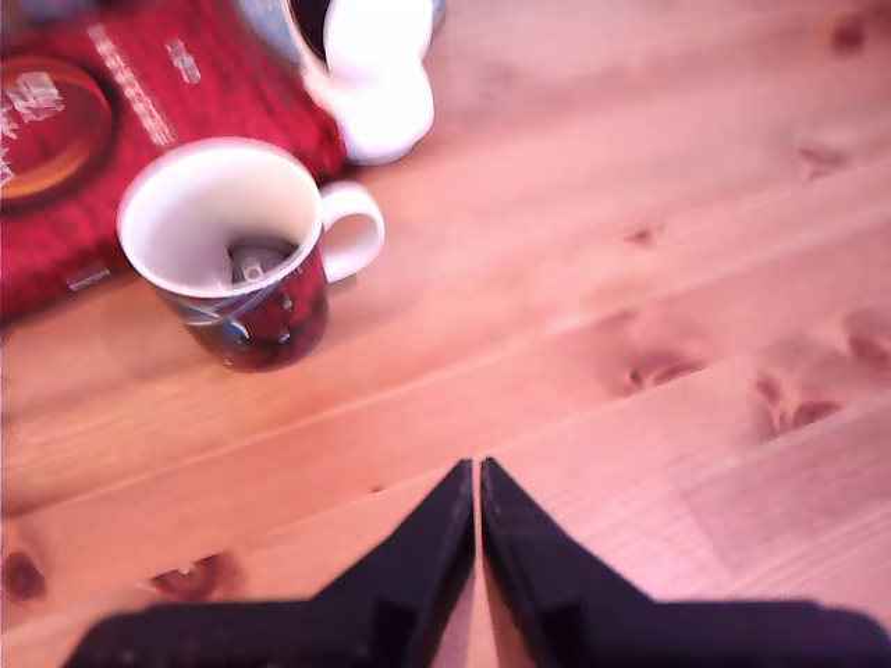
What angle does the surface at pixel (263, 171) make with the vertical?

18 deg

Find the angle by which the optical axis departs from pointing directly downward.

29 deg

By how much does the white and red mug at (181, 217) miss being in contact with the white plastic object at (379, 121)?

5.2 cm

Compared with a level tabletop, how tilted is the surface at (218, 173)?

72 deg

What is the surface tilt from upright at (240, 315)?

3 deg

